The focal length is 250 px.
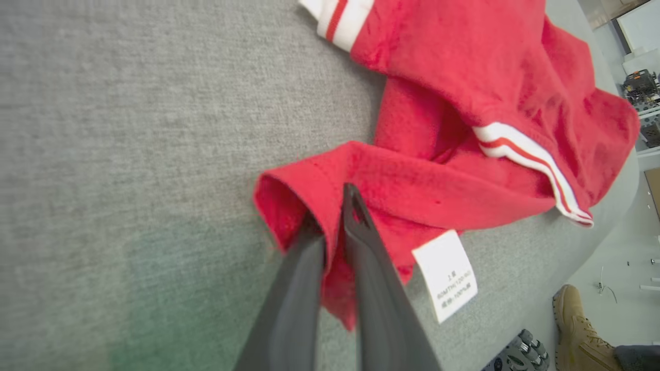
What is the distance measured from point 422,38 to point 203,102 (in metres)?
0.087

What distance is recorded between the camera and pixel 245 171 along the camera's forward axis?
9.0cm

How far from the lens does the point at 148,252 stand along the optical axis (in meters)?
0.074

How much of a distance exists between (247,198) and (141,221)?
3.2cm

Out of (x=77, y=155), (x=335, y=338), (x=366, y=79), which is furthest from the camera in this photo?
(x=366, y=79)

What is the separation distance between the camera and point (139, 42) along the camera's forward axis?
81 millimetres

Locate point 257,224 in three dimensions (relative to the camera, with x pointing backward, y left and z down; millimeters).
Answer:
(-90, 26, 17)

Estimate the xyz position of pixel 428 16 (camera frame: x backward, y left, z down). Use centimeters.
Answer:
(-9.9, -3.9, -6.4)

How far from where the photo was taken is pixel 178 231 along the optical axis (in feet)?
0.257

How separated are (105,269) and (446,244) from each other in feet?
0.404

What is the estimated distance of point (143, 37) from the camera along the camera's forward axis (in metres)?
0.082

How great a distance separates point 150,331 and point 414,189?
103 mm

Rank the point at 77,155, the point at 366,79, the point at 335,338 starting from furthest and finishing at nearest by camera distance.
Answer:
the point at 366,79
the point at 335,338
the point at 77,155

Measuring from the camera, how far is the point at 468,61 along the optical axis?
101 millimetres

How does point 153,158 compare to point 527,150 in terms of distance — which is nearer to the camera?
point 153,158

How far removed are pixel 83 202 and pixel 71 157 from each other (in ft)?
0.044

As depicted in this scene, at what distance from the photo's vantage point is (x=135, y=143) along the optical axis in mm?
76

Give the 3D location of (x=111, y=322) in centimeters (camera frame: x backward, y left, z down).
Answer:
(-6.8, 6.2, 4.1)

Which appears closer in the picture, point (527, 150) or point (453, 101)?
point (453, 101)

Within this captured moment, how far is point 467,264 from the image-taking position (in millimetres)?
113

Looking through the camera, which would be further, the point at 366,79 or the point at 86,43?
the point at 366,79

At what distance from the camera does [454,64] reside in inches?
3.90

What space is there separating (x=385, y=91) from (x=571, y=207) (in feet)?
0.573
